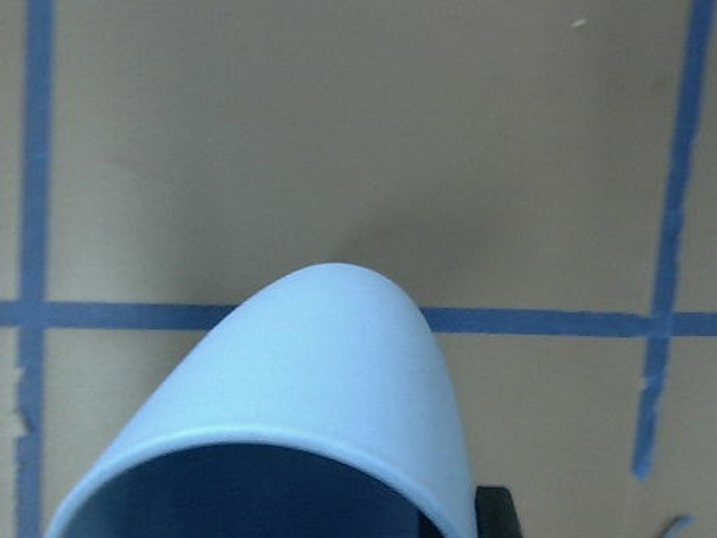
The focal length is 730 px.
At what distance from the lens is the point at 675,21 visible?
10.62 inches

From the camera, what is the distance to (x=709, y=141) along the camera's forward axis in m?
0.276

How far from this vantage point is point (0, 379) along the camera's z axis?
28.3 cm

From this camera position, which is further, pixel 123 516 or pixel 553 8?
pixel 553 8

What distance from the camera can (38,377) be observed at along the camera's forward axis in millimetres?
283

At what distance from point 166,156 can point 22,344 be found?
8.9 centimetres

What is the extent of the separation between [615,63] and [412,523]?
7.41 inches

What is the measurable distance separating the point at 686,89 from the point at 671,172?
3.2 cm

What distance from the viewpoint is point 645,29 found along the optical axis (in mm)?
270

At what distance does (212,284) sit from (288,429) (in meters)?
0.170

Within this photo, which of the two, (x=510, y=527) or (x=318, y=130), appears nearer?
(x=510, y=527)

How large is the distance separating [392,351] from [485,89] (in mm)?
146

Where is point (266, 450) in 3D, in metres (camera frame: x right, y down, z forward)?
(-0.024, 0.048, 0.194)

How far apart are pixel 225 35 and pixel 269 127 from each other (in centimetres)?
3.6

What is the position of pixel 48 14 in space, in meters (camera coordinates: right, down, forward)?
(-0.109, -0.090, 0.266)

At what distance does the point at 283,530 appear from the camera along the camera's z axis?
182 millimetres

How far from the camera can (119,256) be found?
27.8 centimetres

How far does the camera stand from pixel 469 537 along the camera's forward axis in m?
0.128

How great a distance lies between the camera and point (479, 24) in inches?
10.59

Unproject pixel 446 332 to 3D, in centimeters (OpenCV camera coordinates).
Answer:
(3.4, 2.5, 28.4)

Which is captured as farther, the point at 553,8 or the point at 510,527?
the point at 553,8
